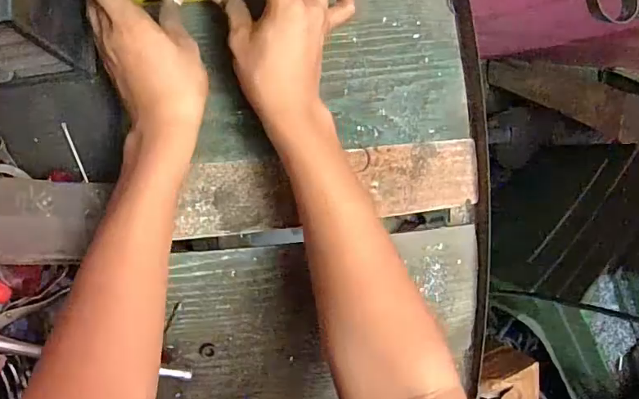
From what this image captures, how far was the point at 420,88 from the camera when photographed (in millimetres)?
495

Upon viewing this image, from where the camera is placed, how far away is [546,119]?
46.91 inches

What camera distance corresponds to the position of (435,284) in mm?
517

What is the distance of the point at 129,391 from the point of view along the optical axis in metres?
0.297

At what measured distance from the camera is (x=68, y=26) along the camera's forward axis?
0.347m

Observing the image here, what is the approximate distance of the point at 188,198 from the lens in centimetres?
44.9

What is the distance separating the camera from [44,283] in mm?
356

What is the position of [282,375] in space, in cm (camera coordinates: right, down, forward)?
(-3.1, 17.6, 48.7)

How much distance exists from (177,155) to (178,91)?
0.048m

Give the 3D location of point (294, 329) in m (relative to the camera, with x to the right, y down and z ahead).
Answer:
(-0.021, 0.128, 0.489)

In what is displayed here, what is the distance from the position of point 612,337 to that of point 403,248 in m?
0.656

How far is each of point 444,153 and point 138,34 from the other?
12.52 inches

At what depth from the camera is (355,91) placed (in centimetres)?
48.0

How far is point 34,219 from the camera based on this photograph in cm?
34.1

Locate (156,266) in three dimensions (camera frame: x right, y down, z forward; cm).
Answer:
(-11.4, 4.8, 34.2)

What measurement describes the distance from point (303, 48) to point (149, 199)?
0.540 feet
